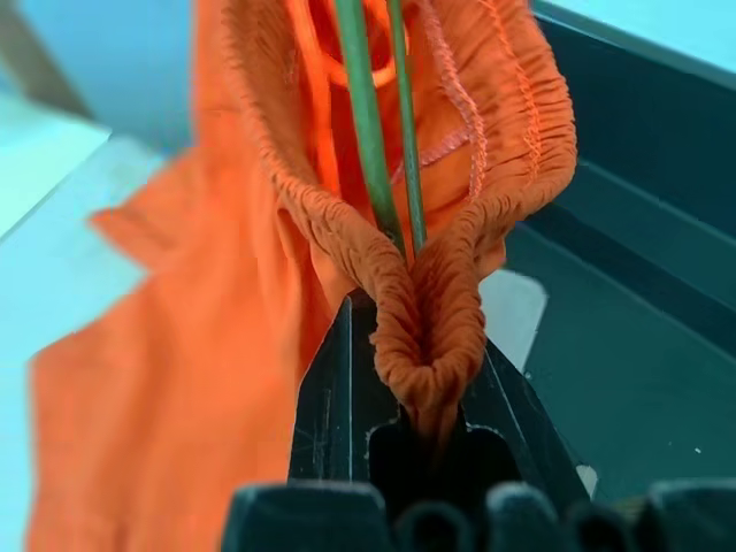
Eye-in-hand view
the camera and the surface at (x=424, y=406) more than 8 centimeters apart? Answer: no
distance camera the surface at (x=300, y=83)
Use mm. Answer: 129 millimeters.
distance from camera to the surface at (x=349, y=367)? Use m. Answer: 0.065 meters from the camera.
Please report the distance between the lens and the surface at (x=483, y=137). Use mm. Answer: Somewhere near 122 millimeters.
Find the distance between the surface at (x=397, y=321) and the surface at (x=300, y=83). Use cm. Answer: About 8.9 centimeters.
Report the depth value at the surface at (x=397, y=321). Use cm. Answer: Roughly 6.8 centimeters from the viewpoint.
